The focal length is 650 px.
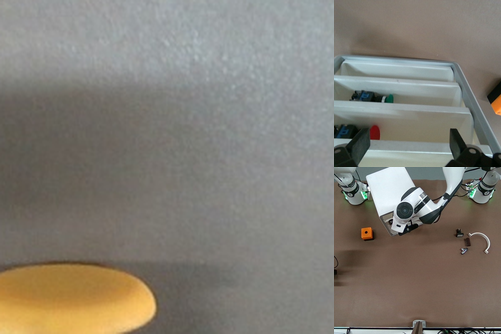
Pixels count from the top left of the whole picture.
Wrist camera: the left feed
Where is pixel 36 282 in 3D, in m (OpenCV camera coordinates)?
(-0.028, 0.024, 0.134)

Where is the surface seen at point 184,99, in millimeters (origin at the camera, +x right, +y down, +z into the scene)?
(3, -15, 146)

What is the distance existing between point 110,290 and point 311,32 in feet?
0.232

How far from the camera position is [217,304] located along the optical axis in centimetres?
15.1

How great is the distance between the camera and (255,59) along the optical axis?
0.147 meters

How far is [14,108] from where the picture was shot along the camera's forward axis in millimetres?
142

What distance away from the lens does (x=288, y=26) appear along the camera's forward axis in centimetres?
14.7

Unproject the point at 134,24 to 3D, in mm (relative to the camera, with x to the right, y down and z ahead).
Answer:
(-7, -31, 143)

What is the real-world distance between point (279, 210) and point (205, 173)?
0.062 ft

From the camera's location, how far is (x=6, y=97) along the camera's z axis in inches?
5.58

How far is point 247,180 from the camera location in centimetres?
14.9

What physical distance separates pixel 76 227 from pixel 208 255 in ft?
0.102

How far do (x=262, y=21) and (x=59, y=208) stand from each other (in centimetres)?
6.0

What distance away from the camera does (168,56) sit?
14.5cm

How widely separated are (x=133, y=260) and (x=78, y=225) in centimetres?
1.5

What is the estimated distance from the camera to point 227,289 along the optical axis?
151 millimetres

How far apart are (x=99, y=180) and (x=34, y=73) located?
28 millimetres

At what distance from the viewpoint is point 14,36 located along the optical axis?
141 millimetres
